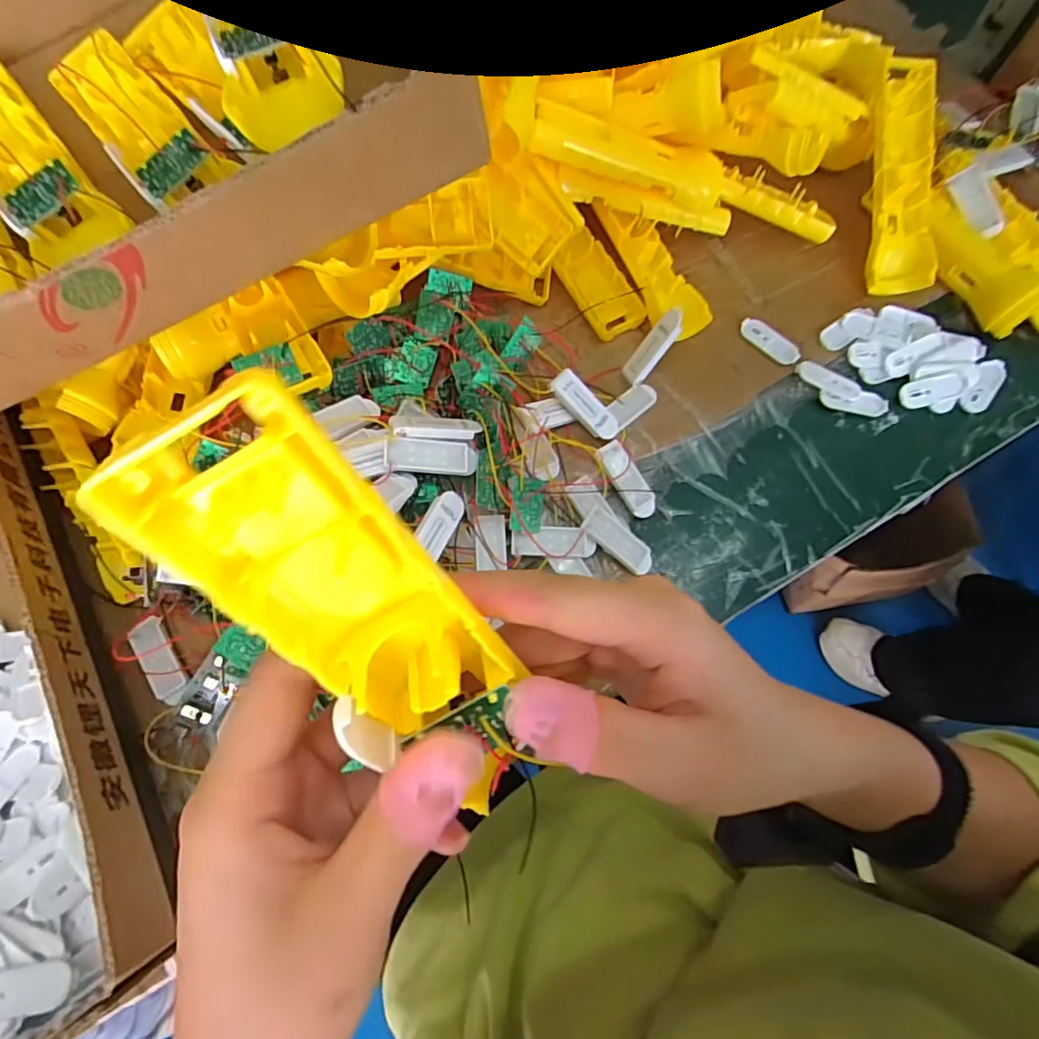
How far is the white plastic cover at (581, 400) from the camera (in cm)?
39.1
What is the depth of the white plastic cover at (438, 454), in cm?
34.1
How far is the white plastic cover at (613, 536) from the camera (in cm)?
37.8
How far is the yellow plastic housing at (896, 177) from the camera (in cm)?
42.0
